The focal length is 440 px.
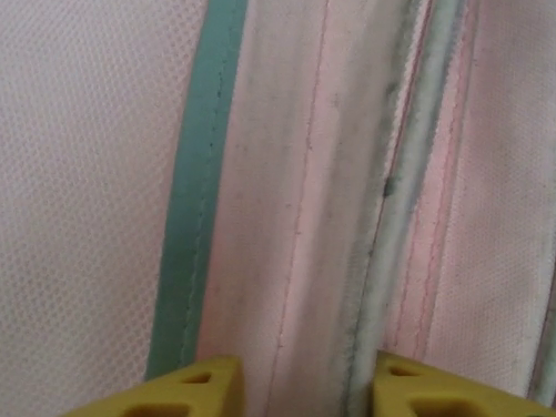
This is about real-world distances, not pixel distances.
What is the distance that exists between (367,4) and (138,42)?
54 mm

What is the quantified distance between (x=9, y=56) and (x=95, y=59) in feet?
0.069

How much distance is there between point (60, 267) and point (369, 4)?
9.4 centimetres

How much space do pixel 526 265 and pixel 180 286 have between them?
0.282ft

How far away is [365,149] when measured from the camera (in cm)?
9.3

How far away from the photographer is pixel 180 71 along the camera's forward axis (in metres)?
0.102

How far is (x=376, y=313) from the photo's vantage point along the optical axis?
0.291 feet

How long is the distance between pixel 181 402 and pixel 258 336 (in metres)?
0.027

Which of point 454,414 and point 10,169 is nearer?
point 454,414

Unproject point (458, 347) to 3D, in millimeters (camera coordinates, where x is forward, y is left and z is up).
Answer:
(107, -46, -35)

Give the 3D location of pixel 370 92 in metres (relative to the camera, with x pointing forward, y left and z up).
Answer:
(0.095, -0.020, 0.025)

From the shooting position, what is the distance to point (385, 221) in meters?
0.089

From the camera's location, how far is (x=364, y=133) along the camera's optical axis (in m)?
0.094

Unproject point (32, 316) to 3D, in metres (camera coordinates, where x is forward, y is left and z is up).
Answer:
(0.104, 0.058, -0.026)

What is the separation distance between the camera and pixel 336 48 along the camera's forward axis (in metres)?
0.098

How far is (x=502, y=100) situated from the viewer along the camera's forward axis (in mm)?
110

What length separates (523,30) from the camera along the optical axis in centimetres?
11.1

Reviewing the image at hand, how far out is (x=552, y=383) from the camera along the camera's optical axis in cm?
10.9

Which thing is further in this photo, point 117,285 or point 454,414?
point 117,285

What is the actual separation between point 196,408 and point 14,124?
0.082m
